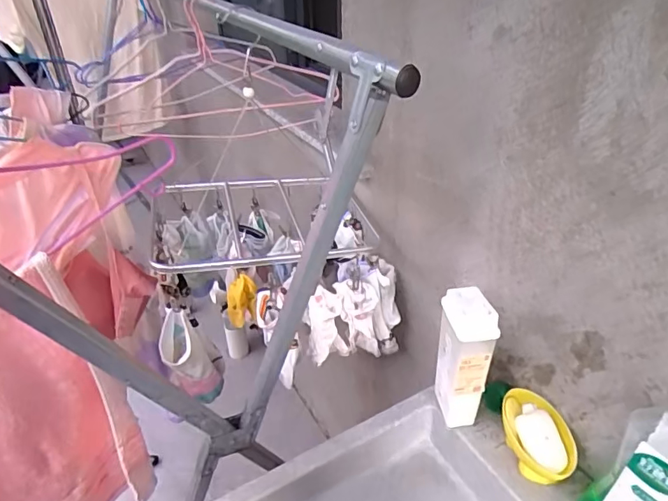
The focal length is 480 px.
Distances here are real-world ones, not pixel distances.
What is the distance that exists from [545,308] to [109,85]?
109.6 centimetres

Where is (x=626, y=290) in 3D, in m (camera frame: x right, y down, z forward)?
(0.297, 0.041, 0.474)

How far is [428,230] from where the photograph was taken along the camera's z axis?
0.761m

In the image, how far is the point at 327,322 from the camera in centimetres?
78.5

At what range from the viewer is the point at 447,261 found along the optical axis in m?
0.738

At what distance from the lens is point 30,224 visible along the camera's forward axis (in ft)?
2.127

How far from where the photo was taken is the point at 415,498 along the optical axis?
658mm

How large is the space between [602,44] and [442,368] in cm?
42.4

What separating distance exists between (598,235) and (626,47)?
7.07 inches

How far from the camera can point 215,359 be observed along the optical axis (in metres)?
0.805

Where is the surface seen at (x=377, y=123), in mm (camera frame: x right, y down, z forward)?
(38, -110, 416)

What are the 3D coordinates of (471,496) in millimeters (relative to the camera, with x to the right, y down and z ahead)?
(190, 337, 649)

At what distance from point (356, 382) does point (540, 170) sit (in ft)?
3.198

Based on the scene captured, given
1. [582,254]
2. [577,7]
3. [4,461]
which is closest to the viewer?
[577,7]

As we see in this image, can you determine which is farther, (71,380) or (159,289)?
(159,289)

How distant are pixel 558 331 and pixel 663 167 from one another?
0.236 metres

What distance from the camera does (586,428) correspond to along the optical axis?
1.882ft

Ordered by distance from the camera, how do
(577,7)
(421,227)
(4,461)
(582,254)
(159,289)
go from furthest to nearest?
(159,289) → (421,227) → (4,461) → (582,254) → (577,7)

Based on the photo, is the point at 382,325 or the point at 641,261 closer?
the point at 641,261

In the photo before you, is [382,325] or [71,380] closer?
[71,380]

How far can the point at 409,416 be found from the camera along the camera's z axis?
2.234ft

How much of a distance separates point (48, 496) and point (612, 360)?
70.7cm

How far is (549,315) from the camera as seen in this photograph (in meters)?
0.572
